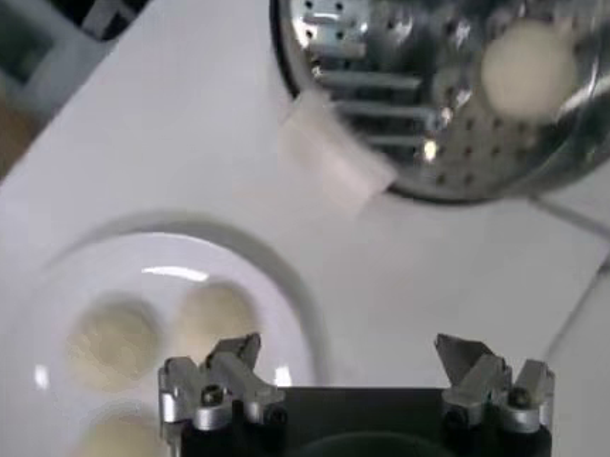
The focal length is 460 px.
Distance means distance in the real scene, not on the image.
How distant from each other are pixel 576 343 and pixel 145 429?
18.78 inches

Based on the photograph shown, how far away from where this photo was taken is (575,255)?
52.4 cm

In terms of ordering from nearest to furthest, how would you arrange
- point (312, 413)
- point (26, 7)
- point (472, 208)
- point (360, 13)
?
point (312, 413) → point (360, 13) → point (472, 208) → point (26, 7)

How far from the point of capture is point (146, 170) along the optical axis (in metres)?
0.475

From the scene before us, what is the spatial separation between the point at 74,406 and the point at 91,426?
25mm

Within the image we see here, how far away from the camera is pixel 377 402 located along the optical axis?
0.156 metres

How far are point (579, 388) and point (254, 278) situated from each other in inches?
15.10

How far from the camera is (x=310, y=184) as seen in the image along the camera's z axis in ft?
1.612

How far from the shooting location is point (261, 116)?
48.9cm

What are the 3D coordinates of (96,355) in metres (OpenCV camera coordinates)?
(-0.201, 0.123, 0.455)

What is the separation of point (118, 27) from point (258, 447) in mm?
1020

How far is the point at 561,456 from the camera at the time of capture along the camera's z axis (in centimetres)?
49.2

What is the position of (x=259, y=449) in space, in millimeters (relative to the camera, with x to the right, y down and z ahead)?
(-13, 64, 134)

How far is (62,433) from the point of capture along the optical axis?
0.445 m

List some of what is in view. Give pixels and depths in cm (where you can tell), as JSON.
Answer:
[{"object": "steamer", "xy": [472, 77]}, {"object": "plate", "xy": [41, 313], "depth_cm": 45.0}]

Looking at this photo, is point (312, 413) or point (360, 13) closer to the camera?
point (312, 413)

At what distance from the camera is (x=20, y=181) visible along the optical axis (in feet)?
1.514

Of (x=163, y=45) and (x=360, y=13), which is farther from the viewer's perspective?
(x=163, y=45)
